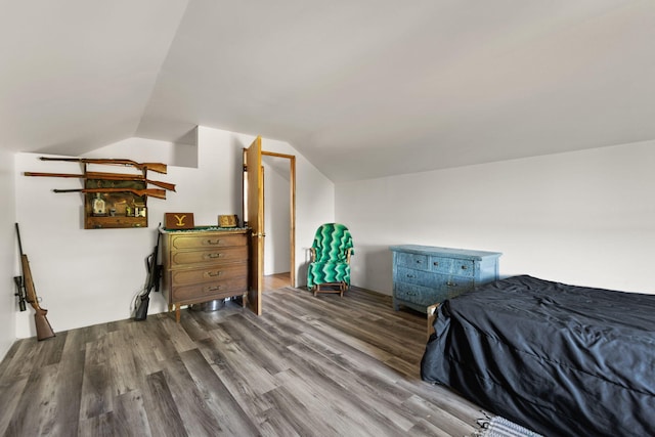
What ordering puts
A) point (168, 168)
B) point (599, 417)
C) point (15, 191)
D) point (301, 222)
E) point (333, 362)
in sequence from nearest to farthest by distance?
point (599, 417)
point (333, 362)
point (15, 191)
point (168, 168)
point (301, 222)

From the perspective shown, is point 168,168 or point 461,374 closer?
point 461,374

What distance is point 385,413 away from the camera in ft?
5.17

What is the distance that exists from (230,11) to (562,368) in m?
2.57

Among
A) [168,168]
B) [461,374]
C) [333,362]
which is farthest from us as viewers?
[168,168]

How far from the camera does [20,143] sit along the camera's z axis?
2277 millimetres

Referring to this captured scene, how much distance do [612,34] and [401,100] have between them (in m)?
1.30

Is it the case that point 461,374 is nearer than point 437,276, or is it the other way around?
point 461,374

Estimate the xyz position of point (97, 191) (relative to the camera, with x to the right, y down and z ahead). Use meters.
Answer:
(-2.36, -0.27, 2.80)

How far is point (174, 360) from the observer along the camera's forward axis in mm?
2154

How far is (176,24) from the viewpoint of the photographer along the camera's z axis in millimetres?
1425

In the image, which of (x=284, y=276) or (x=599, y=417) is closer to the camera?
(x=599, y=417)

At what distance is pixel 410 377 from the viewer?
6.31 ft

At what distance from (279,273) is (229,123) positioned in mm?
3017

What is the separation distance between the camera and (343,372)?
1.99m

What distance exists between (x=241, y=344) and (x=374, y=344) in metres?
1.18

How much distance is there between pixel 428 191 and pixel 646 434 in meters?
2.63

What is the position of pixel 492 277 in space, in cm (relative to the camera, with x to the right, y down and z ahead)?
(168, 60, 278)

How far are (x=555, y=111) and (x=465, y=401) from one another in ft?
7.14

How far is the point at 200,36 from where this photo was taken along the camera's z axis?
5.51 ft

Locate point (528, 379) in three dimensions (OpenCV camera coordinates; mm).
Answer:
(1094, 874, 1485)

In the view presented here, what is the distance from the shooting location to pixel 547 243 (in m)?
2.54

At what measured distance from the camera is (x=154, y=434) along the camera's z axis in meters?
1.43
